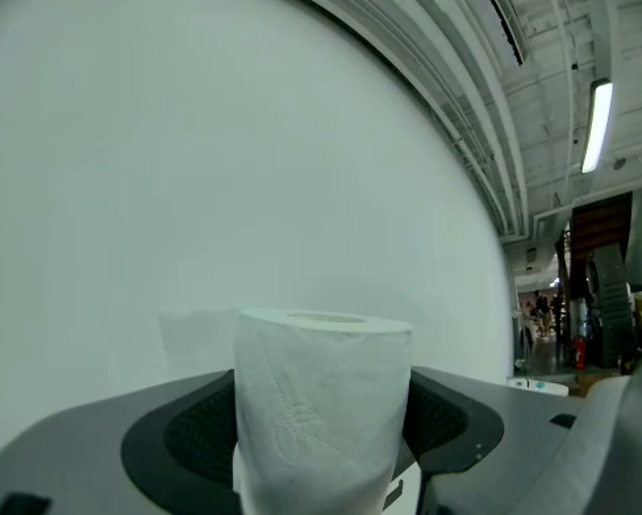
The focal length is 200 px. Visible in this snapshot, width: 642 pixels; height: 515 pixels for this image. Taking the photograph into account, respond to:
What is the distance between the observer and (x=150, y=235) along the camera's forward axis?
154mm

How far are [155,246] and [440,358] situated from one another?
605 mm

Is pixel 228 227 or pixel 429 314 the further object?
pixel 429 314

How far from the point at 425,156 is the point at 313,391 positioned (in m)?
0.958

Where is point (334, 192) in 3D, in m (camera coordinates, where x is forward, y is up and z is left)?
(0.323, 0.107, -0.023)

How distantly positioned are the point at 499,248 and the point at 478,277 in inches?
86.92

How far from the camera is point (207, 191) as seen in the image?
198 mm

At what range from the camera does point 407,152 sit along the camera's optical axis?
61.5cm

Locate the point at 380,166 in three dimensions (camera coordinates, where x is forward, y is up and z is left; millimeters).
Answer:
(452, 221, -143)

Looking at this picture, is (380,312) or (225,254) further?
(380,312)

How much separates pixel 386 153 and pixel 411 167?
147mm

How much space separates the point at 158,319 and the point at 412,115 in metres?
1.227

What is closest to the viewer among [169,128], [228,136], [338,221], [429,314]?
[169,128]

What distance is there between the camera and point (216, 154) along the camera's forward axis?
0.701 ft

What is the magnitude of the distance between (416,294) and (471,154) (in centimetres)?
169.9

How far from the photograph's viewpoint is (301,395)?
0.066 meters

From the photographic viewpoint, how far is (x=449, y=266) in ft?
1.940

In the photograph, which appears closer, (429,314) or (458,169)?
(429,314)

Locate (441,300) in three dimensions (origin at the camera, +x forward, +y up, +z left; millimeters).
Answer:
(492, -115, -335)

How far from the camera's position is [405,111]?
80.5 cm

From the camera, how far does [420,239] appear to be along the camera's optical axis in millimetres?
486

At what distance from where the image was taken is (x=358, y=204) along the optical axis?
1.161 ft

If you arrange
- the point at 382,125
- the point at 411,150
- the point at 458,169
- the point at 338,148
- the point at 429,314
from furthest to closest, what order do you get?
the point at 458,169 > the point at 411,150 > the point at 382,125 > the point at 429,314 > the point at 338,148
